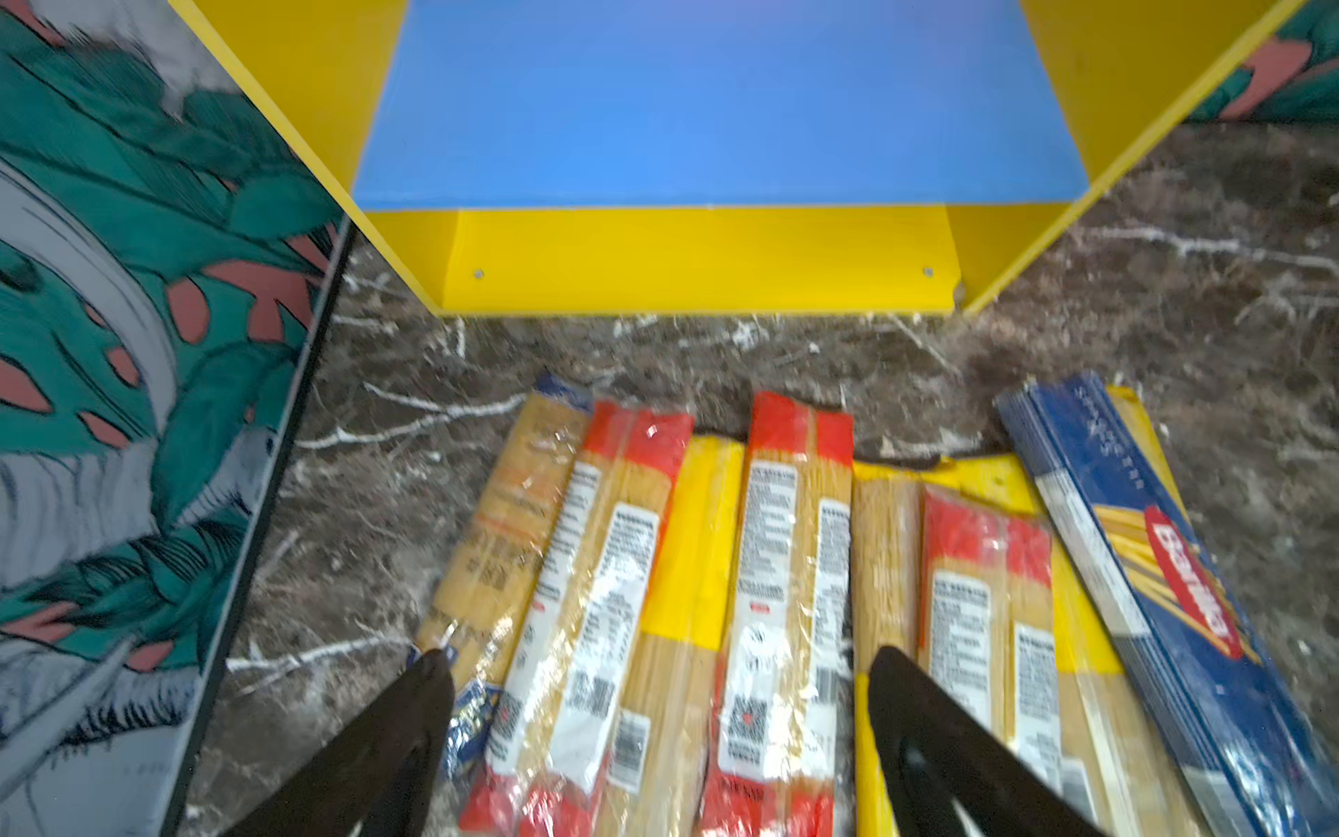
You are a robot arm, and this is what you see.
Input: Which way would a fan aimed from the white label located at (602, 652) at the Barilla packet located at (1118, 542) push the air, left or right as seen by the camera?
A) right
B) left
Output: A) right
Input: Imagine a barrier running down the right edge of the frame. Which would be nearer to it sideways, the Barilla packet located at (1118, 542) or the white label located at (602, 652)?
A) the white label
B) the Barilla packet
Output: B) the Barilla packet
